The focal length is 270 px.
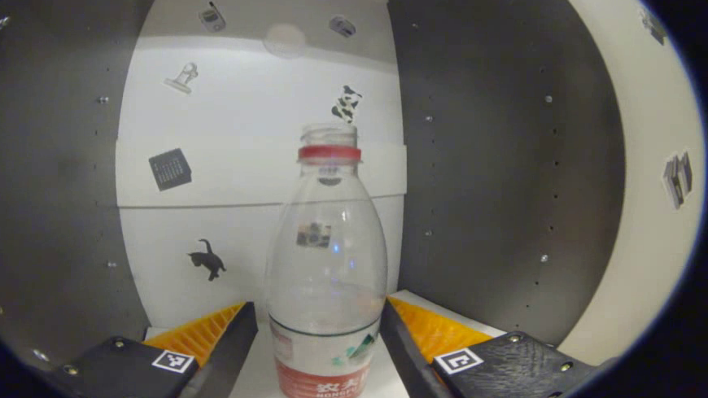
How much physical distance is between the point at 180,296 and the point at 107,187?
15.8 cm

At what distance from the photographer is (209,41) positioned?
20.9 cm

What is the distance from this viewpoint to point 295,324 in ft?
0.338

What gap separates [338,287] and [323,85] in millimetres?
274

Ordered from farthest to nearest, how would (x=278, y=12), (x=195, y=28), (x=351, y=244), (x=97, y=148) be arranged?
(x=278, y=12), (x=195, y=28), (x=97, y=148), (x=351, y=244)

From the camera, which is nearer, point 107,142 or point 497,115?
point 107,142

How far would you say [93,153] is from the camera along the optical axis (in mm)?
128

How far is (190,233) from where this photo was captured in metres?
0.228

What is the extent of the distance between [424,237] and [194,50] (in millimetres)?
391

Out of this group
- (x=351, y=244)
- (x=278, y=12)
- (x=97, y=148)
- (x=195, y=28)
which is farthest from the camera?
(x=278, y=12)

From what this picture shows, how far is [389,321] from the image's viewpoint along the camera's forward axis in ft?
0.418

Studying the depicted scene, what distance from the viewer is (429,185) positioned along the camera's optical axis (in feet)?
1.100

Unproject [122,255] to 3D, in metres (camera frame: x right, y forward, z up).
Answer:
(-0.229, 0.181, -0.075)

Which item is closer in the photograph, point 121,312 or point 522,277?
point 121,312

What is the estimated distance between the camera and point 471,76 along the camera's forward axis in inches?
9.79

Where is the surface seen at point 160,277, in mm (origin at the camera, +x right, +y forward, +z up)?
(-203, 214, -104)

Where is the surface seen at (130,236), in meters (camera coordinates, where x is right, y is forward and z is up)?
(-0.226, 0.193, -0.052)

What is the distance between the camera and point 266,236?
271mm

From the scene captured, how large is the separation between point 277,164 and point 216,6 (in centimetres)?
25.0

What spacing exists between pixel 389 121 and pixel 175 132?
27.2 cm

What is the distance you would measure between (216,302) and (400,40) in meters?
0.484

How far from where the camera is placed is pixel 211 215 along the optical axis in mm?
237

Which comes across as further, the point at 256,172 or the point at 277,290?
the point at 256,172
